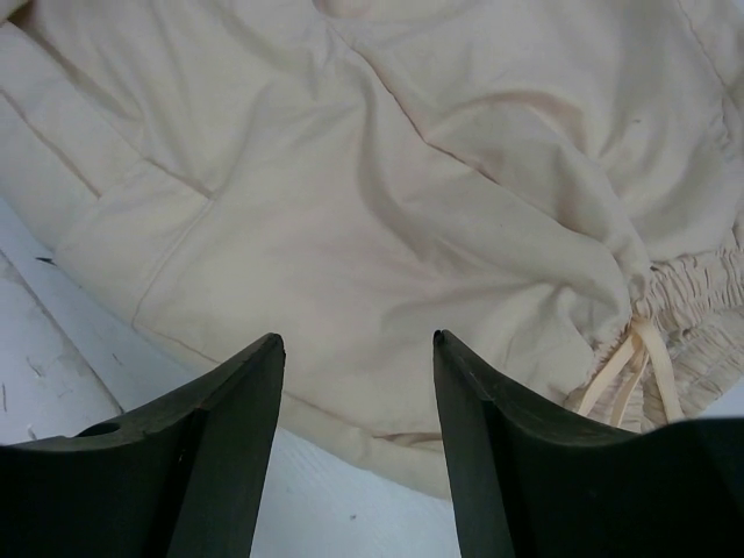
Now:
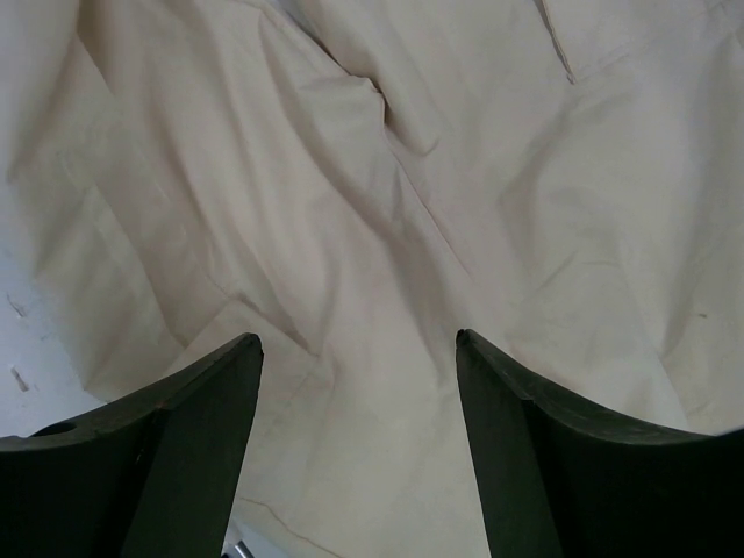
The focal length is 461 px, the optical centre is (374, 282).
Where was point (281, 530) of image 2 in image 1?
out of view
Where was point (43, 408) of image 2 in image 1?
hidden
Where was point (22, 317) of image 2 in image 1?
[40, 378]
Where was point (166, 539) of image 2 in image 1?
on the gripper
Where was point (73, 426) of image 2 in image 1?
on the gripper
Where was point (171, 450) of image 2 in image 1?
on the gripper
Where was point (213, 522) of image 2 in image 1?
on the gripper
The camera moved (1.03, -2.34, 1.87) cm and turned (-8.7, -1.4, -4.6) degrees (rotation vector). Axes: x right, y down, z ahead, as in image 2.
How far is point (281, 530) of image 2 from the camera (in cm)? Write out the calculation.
Same point in image 1: out of view, so can't triangulate
Depth ≈ 29.8 cm
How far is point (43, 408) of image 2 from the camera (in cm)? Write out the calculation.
Same point in image 1: hidden, so can't triangulate
Depth ≈ 29.8 cm
